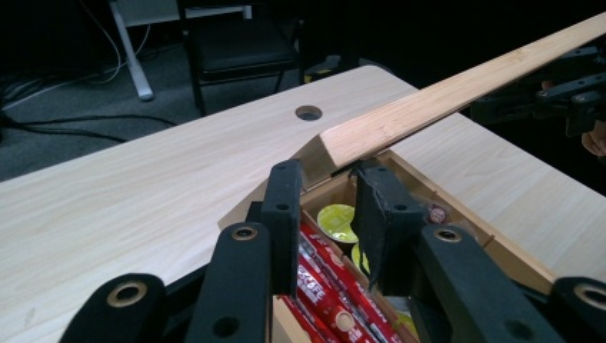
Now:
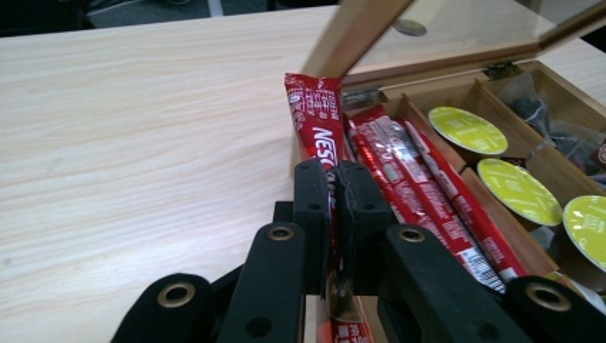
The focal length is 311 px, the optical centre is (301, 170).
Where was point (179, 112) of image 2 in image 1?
[132, 237]
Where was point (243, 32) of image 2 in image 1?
[174, 146]
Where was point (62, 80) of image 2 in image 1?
[19, 230]
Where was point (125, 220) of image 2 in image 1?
out of view
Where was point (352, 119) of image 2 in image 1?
hidden
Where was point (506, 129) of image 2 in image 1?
hidden
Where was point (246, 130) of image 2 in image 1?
[191, 241]
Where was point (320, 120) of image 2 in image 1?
hidden
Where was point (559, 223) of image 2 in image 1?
hidden
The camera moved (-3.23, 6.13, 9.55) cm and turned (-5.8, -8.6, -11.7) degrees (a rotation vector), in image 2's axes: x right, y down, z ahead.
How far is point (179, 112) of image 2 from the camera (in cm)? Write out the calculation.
Match in image 1: (132, 237)
Lens distortion: small
Without the rotation = (132, 237) rotated by (5.8, 8.6, 11.7) degrees = (183, 173)
Disparity in y = 173 - 112 = 61 px
Pixels from centre = 173 - 170 = 3 px
Depth = (focal length * move down - pixels from centre * move ahead) / disparity = (311 * 6.13 - 3 * 9.55) / 61 = (1906.43 - 28.65) / 61 = 1877.78 / 61 = 30.8 cm
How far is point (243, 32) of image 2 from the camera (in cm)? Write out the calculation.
Match in image 1: (174, 146)
Lens distortion: small
Without the rotation = (174, 146) rotated by (5.8, 8.6, 11.7) degrees = (234, 96)
Disparity in y = 96 - 32 = 64 px
Pixels from centre = 96 - 170 = -74 px
Depth = (focal length * move down - pixels from centre * move ahead) / disparity = (311 * 6.13 - (-74) * 9.55) / 64 = (1906.43 - (-706.7)) / 64 = 2613.13 / 64 = 40.8 cm
